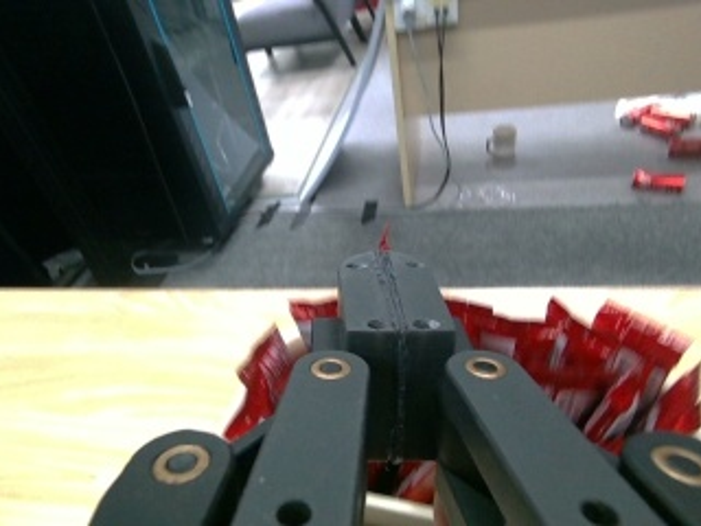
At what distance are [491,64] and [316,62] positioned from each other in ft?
7.429

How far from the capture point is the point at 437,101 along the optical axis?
4.665ft

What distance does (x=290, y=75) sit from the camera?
125.49 inches

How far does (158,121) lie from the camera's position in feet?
4.254

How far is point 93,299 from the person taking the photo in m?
0.478

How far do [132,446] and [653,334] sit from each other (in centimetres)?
33.1

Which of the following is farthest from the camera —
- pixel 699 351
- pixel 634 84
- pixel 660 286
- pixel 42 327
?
pixel 634 84

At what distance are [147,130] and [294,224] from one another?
0.608 m

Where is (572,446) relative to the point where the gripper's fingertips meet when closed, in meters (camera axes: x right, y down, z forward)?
(0.020, 0.015, -0.056)

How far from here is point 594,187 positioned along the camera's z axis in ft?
5.325

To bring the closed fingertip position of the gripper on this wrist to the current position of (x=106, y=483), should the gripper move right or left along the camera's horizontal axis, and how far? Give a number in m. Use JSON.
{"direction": "left", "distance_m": 0.172}

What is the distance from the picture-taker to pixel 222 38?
1681 millimetres

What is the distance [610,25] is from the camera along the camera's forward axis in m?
1.246

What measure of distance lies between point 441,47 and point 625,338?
131.4cm

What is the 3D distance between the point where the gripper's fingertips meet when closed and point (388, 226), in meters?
1.536

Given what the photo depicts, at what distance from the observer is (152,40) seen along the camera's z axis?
47.94 inches

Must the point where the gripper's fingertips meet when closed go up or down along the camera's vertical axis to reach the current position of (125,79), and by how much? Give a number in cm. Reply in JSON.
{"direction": "up", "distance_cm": 47.8}

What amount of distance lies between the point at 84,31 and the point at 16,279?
71.0 cm

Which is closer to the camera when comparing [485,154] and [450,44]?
[450,44]

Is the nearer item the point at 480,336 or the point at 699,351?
the point at 480,336

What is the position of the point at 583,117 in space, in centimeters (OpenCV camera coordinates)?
(98.6, -61.7, 202.5)

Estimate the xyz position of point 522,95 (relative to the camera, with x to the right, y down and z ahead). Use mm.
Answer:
(495, -483, 1377)

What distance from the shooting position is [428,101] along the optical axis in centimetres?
143.1

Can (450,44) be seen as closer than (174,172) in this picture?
Yes

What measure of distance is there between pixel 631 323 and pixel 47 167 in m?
1.512

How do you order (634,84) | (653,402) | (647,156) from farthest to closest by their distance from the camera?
1. (647,156)
2. (634,84)
3. (653,402)

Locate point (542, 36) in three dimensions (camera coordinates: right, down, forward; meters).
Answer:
(0.511, -0.605, 1.272)
